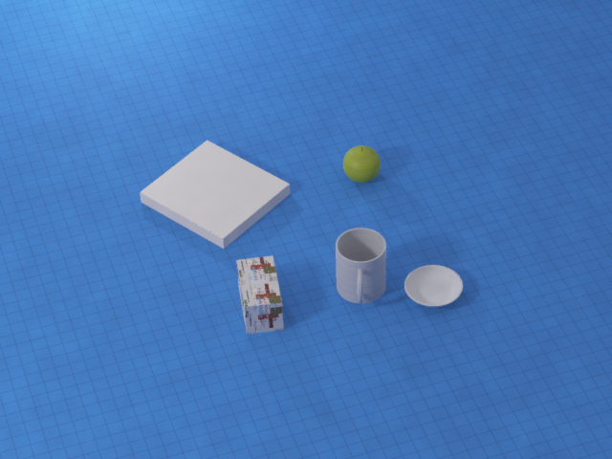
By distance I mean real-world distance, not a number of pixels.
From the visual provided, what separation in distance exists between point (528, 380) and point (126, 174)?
92.4cm

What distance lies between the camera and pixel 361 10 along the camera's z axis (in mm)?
4061

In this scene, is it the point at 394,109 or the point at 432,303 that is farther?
the point at 394,109

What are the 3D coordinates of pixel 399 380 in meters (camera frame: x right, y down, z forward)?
(0.162, 0.261, 3.281)

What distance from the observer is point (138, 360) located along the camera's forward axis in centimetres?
333.4

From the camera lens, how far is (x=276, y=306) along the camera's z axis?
3.334 metres

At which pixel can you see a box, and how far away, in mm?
[260, 295], 3343 mm

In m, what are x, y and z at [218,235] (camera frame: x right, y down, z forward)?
(-0.163, 0.012, 3.522)

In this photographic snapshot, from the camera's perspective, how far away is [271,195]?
3599mm

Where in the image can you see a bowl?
(433, 286)

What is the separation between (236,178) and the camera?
143.22 inches

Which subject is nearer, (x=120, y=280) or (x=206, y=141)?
(x=120, y=280)

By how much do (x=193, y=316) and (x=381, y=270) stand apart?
1.140ft

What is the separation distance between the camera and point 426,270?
3452mm

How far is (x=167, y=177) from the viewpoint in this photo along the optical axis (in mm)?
3646

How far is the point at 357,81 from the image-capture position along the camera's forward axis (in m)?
3.885

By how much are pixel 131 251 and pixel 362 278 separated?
46.8 cm

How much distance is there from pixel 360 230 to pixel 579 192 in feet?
1.559

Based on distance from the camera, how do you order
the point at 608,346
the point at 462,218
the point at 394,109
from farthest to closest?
the point at 394,109
the point at 462,218
the point at 608,346
